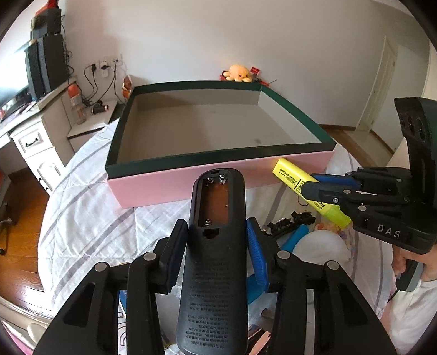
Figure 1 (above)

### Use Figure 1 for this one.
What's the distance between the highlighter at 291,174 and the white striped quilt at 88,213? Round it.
Just about 22 cm.

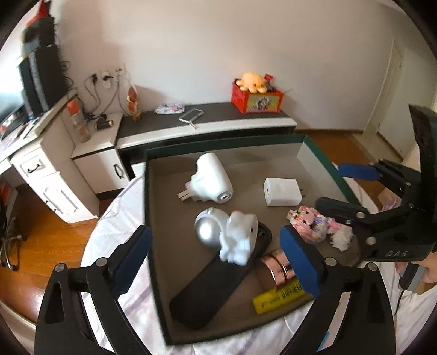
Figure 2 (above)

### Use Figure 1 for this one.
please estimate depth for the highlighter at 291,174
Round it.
Around 17 cm.

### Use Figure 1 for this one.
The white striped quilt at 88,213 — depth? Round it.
Looks like 15 cm.

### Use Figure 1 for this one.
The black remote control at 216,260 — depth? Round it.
9 cm, roughly.

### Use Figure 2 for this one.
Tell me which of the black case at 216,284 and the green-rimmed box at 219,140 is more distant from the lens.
Looks like the green-rimmed box.

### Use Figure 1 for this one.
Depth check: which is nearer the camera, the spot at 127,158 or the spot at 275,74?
The spot at 127,158 is the nearer one.

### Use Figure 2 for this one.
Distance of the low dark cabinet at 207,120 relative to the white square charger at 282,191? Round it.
It comes to 85 cm.

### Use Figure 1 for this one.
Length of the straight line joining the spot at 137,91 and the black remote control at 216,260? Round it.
It comes to 32 cm.

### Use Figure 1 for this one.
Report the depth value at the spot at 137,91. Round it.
Roughly 27 cm from the viewpoint.

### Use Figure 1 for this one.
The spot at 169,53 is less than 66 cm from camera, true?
no

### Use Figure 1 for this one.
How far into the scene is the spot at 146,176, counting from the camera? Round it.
Its depth is about 14 cm.

